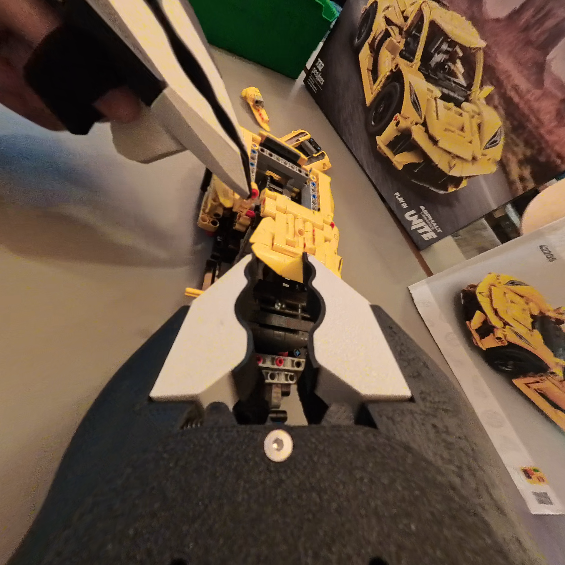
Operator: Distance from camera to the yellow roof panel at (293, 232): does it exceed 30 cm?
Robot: No
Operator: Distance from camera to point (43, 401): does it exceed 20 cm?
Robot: No
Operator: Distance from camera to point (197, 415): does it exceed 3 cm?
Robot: Yes
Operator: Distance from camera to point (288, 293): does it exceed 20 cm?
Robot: No
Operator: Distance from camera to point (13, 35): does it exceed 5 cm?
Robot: Yes
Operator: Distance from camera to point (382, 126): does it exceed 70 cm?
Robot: No
